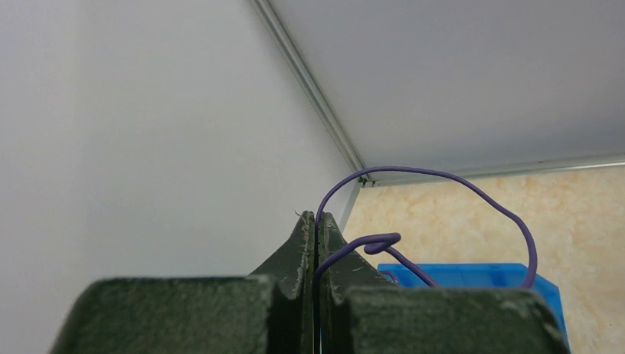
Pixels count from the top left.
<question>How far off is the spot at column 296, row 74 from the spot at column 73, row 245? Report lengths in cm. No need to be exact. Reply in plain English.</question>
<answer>~54 cm</answer>
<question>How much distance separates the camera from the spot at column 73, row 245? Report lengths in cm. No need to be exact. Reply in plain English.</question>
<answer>41 cm.</answer>
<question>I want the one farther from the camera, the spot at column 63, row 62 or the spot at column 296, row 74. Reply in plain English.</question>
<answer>It's the spot at column 296, row 74.</answer>
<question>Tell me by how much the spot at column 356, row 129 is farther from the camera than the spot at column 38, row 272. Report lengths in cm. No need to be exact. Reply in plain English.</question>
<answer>That's about 46 cm.</answer>
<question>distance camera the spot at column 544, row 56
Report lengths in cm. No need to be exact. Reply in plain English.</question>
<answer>The depth is 55 cm.</answer>
